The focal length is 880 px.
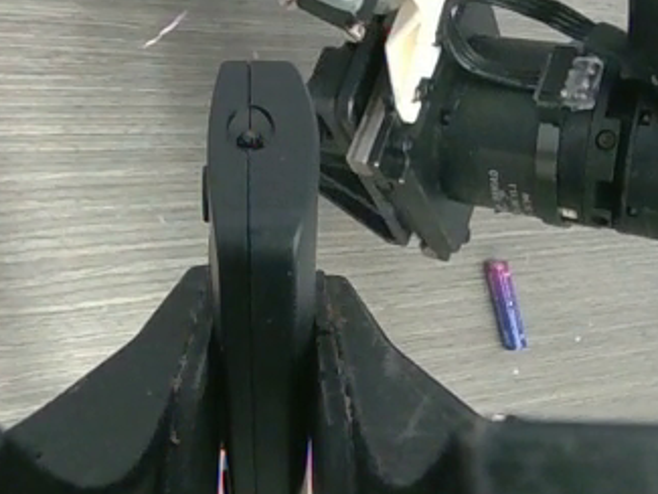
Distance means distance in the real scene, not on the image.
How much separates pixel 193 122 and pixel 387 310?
12.5 cm

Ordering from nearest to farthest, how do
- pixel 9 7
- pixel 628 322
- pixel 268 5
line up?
pixel 9 7, pixel 268 5, pixel 628 322

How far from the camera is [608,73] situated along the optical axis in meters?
0.25

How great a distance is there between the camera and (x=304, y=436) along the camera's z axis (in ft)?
0.38

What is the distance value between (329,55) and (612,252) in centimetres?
27.2

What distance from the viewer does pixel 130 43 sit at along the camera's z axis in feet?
1.16

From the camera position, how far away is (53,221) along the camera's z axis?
1.095 feet

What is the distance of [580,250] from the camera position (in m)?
0.47

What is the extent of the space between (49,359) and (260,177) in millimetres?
254

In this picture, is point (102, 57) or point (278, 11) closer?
point (102, 57)

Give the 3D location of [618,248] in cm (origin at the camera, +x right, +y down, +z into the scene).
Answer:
(15.6, 0.0, 48.5)

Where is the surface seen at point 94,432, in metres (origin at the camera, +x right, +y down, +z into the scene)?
(-0.022, 0.017, 0.081)

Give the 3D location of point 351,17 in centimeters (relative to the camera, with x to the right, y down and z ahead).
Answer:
(0.6, -6.1, 22.8)

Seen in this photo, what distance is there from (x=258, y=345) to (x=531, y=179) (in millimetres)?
178

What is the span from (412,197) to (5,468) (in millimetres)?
244

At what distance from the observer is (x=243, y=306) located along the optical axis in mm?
102

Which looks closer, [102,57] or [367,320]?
[367,320]

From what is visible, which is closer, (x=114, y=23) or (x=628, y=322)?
(x=114, y=23)

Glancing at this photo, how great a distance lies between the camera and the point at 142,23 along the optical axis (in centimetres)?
35.7

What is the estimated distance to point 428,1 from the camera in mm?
231

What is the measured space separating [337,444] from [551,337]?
393mm

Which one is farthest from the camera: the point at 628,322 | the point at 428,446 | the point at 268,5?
the point at 628,322

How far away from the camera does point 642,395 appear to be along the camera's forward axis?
1.594 feet
